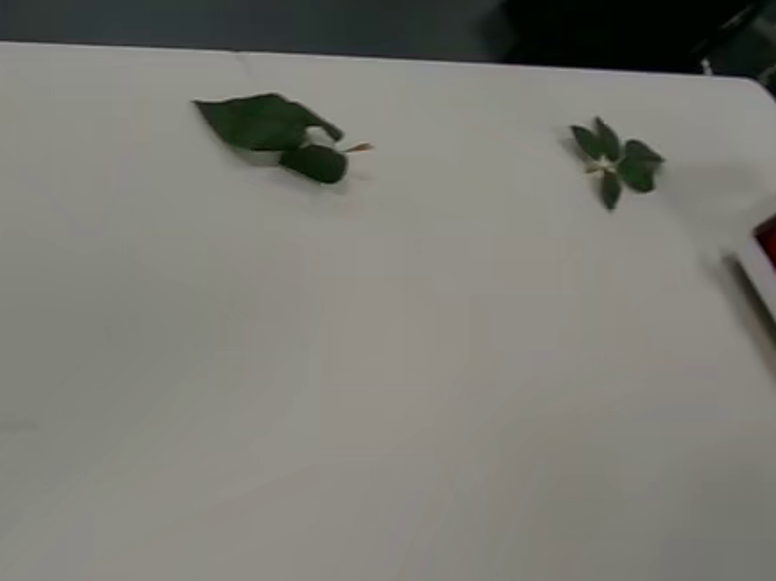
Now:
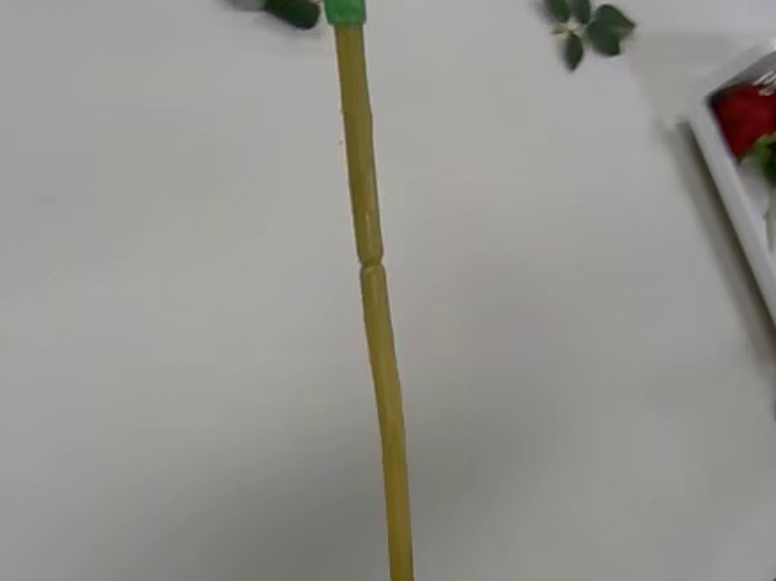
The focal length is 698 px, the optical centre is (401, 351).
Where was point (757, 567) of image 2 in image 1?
out of view
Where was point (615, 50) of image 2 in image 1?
[648, 186]
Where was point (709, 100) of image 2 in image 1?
[755, 233]
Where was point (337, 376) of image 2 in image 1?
out of view
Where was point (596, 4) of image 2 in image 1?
[622, 140]
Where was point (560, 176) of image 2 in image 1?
[619, 327]
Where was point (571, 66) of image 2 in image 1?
[609, 205]
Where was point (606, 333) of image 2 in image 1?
[699, 511]
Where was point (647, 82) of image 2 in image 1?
[684, 217]
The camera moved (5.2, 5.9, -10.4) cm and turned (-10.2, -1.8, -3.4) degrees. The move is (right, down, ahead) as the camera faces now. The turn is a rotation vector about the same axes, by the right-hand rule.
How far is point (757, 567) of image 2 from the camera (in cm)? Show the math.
Same point in image 1: out of view, so can't triangulate
Depth ≈ 67.5 cm
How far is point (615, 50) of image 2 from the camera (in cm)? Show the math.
Same point in image 1: (648, 186)
Lens distortion: small
Corrected for the turn = (648, 186) rotated by (10.2, 1.8, 3.4) degrees = (703, 62)
Disparity in x = 703 − 615 = 88 px
Pixels from centre = 703 − 401 = 302 px
Depth = (focal length × move right − pixels from centre × move ahead) / disparity = (698 × 5.2 − 302 × (-10.4)) / 88 = (3629.6 − (-3140.8)) / 88 = 6770.4 / 88 = 76.9 cm
